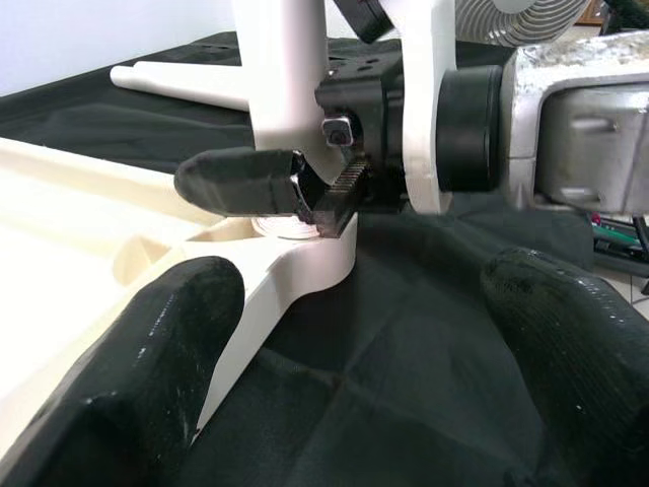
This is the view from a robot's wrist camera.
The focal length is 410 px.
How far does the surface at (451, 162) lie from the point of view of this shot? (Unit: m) 0.132 m.
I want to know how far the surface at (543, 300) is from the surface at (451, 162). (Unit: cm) 6.7 cm.
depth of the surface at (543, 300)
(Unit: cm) 7.7 cm.
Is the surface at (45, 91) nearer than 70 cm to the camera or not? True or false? True.
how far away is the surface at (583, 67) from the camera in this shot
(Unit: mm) 112 mm.
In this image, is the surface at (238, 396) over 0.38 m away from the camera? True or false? False.
